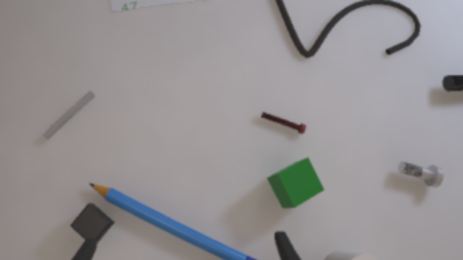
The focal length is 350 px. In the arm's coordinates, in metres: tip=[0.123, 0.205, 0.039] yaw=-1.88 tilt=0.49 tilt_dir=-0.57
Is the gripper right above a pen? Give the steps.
Pen: pixel (178, 229)
Going straight down, the gripper lands at: (174, 227)
Offset right in the image ≈ 0.003 m
Offset up in the image ≈ -0.002 m
Image right, in the arm's axes = (cos(yaw), sin(yaw)) = (cos(-1.88), sin(-1.88)) = (-0.304, -0.953)
Image up, in the arm's axes = (-sin(yaw), cos(yaw)) = (0.953, -0.304)
Move = offset right · image right + offset up · image up = 0.003 · (-0.304, -0.953) + (-0.002) · (0.953, -0.304) = (-0.003, -0.002) m
Goal = tip + move = (0.123, 0.205) + (-0.003, -0.002) = (0.120, 0.203) m
Distance to move = √((-0.003)² + (-0.002)²) = 0.004 m
Lined up (within 0.02 m)? 0.004 < 0.02, so yes
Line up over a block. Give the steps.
Block: pixel (91, 223)
Going straight down, the gripper lands at: (174, 227)
Offset right in the image ≈ -0.054 m
Offset up in the image ≈ 0.005 m
Image right, in the arm's axes = (cos(yaw), sin(yaw)) = (cos(-1.88), sin(-1.88)) = (-0.304, -0.953)
Image up, in the arm's axes = (-sin(yaw), cos(yaw)) = (0.953, -0.304)
Move = offset right · image right + offset up · image up = -0.054 · (-0.304, -0.953) + 0.005 · (0.953, -0.304) = (0.021, 0.050) m
Goal = tip + move = (0.123, 0.205) + (0.021, 0.050) = (0.144, 0.255) m
Distance to move = √(0.021² + 0.050²) = 0.054 m
Lined up to begin with (within 0.02 m)? 0.054 ≥ 0.02, so no
